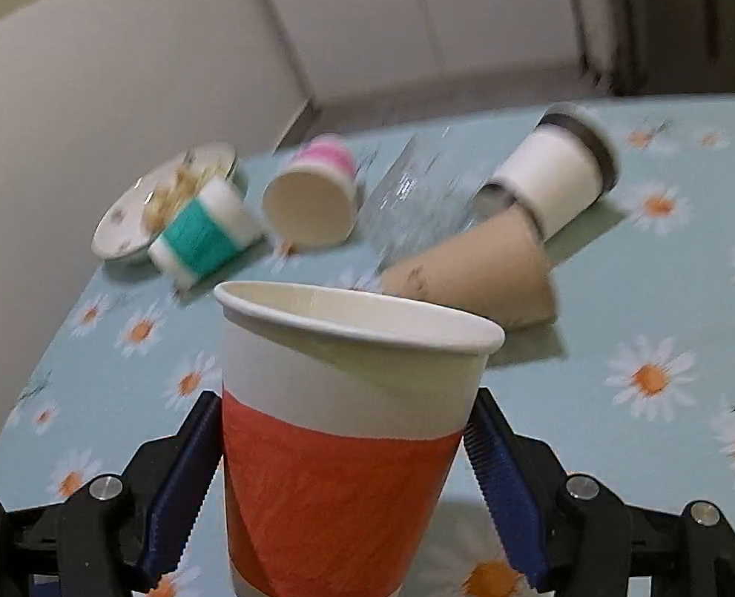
Q: what depth is the orange cup at (342, 461) at
(Unit: millimetres) A rough figure will do.
A: Around 87 mm.
Q: depth of the desk at (679, 461)
(Unit: millimetres) A rough figure will do.
A: Around 176 mm.
Q: Find the distance between pixel (594, 283) and the camera. (Unit: millimetres) A rough figure will do.
A: Around 265 mm.
Q: closer one? pixel (329, 151) / pixel (381, 102)
A: Pixel (329, 151).
Q: How much farther from the viewer is pixel (195, 208) than pixel (590, 503), in millimetres? A rough figure will do.
A: Around 298 mm.
Q: how far away is pixel (16, 411) from the camera in this shot
(Unit: millimetres) A rough figure will do.
A: Around 362 mm.
